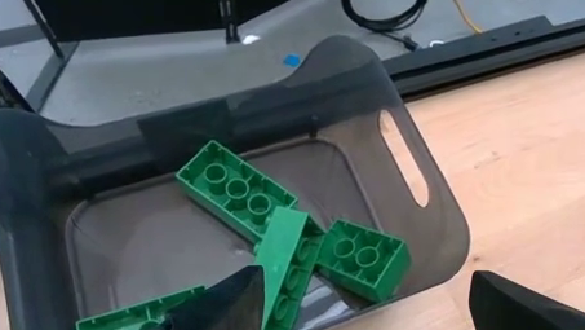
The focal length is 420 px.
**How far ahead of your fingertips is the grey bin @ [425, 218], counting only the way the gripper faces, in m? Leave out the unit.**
0.107

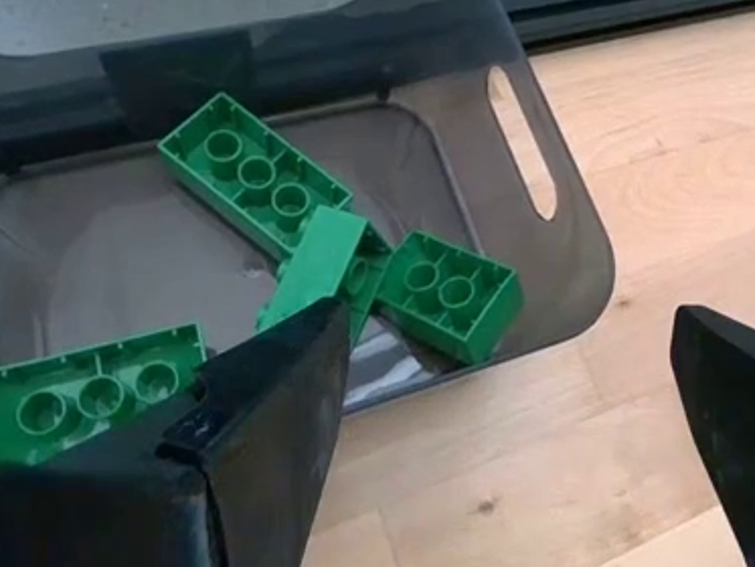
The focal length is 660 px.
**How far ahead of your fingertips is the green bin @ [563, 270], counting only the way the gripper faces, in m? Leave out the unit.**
0.098

